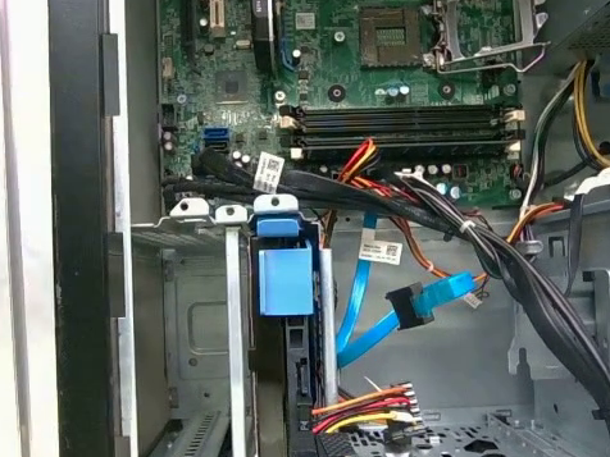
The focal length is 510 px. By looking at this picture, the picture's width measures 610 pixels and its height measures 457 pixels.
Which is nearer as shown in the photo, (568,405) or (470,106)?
(568,405)

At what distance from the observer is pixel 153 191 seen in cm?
31.8

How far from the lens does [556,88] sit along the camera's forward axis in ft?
1.208

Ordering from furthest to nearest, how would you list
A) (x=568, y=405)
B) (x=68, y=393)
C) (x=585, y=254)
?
(x=568, y=405), (x=585, y=254), (x=68, y=393)

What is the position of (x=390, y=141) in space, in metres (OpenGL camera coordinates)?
(0.056, 0.057, -0.343)

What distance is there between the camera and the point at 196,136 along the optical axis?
0.345 m

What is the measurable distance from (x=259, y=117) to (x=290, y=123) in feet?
0.098

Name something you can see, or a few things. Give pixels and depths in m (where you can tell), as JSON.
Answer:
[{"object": "disk", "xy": [288, 284], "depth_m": 0.201}, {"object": "loose blue wire", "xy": [370, 336]}]

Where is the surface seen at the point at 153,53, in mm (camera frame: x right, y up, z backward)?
(-100, 115, -338)

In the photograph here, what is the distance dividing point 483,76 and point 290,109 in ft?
0.445

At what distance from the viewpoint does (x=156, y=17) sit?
1.158ft

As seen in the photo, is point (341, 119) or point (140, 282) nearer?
point (140, 282)

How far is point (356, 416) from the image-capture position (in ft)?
0.661

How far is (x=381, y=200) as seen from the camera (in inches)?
10.99

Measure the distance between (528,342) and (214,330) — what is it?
0.201m

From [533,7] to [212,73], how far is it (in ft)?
0.696

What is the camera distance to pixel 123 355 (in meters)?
0.185

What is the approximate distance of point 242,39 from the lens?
353 millimetres
